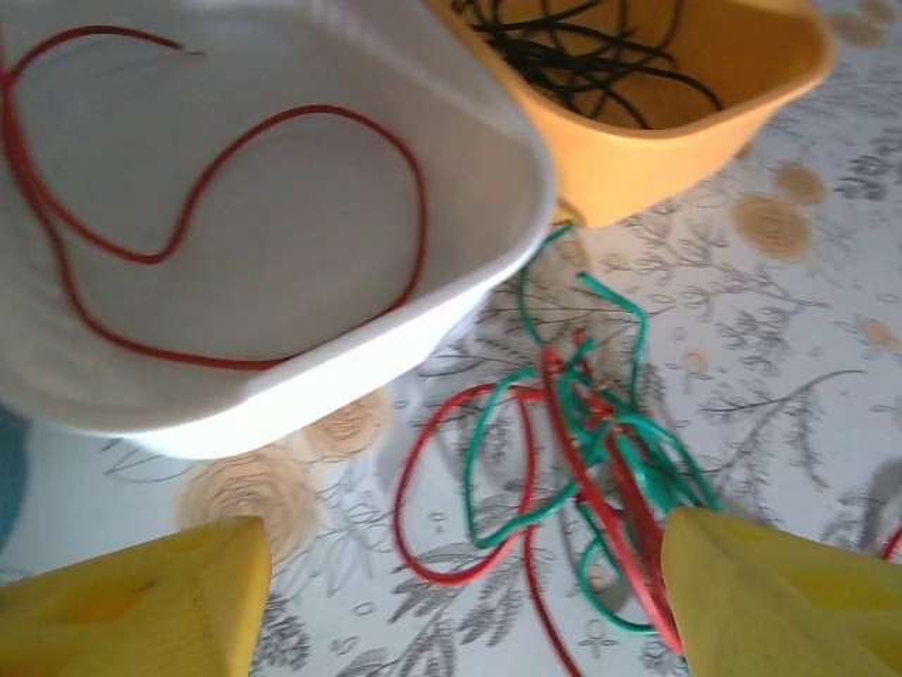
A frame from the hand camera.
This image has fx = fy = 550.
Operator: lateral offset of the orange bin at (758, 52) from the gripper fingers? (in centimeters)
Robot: From here, 14.1 cm right.
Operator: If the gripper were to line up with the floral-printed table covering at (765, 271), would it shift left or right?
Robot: right
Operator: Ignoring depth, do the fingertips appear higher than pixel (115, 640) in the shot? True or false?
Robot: True.
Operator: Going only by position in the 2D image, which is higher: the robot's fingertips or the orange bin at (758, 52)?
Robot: In the 2D image, the orange bin at (758, 52) appears higher than the robot's fingertips.
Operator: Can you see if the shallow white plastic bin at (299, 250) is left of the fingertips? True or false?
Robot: true
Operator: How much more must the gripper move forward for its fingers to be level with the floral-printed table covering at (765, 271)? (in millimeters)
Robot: I'd say 169 mm.
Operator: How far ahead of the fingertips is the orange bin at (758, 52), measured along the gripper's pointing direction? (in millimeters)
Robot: It's 222 mm.
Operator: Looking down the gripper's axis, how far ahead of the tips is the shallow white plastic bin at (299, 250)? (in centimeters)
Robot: The shallow white plastic bin at (299, 250): 13.9 cm.
